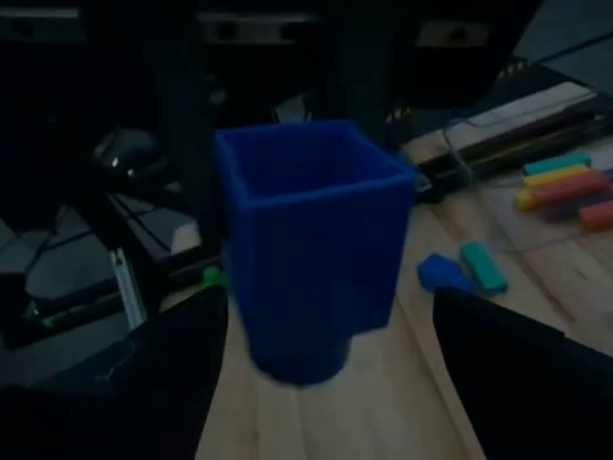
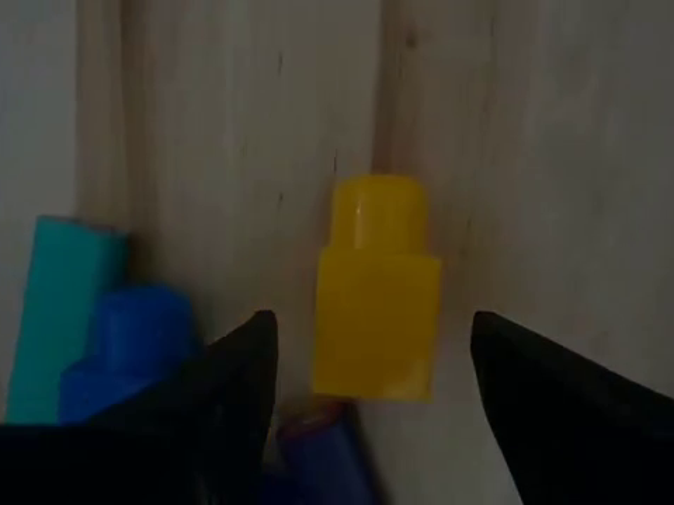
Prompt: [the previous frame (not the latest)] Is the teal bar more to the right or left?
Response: right

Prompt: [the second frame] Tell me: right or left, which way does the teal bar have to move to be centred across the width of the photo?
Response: right

